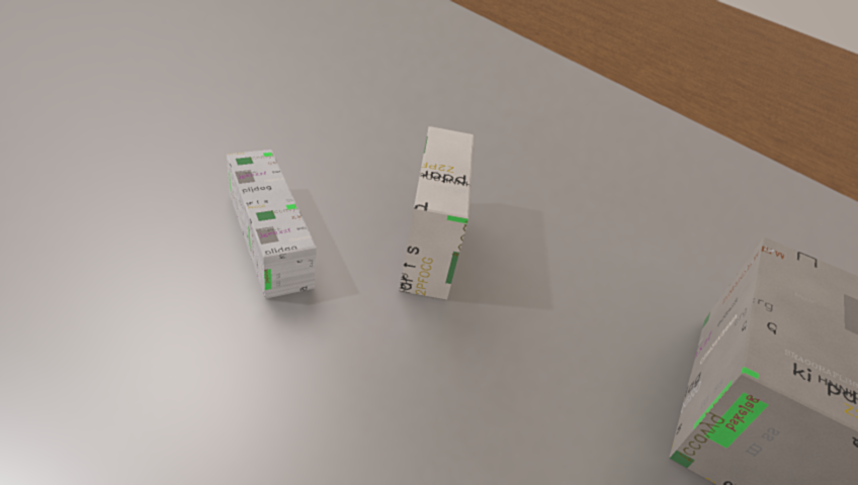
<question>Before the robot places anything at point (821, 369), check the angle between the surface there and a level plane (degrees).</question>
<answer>0°.</answer>
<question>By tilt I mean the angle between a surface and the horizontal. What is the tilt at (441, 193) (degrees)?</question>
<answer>0°.</answer>
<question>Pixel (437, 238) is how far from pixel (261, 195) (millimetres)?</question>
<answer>101 millimetres.</answer>
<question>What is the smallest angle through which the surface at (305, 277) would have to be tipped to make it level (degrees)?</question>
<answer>90°.</answer>
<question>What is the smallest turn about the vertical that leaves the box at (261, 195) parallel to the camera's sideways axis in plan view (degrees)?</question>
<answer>65°.</answer>
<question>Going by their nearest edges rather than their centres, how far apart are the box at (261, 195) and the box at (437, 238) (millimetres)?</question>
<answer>46 millimetres.</answer>
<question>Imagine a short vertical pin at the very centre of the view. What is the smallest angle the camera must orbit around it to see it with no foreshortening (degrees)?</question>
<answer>40°.</answer>
